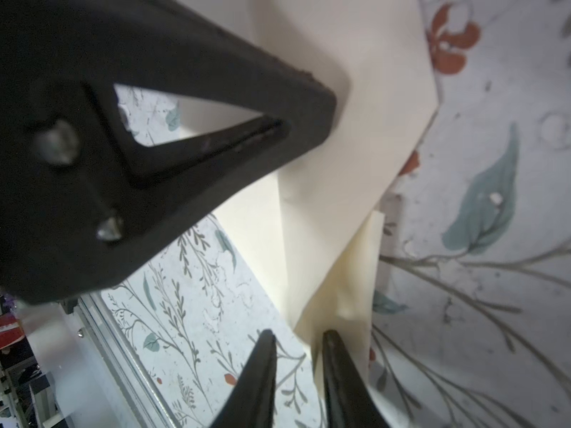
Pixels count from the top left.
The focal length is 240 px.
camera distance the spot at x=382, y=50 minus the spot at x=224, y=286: -0.07 m.
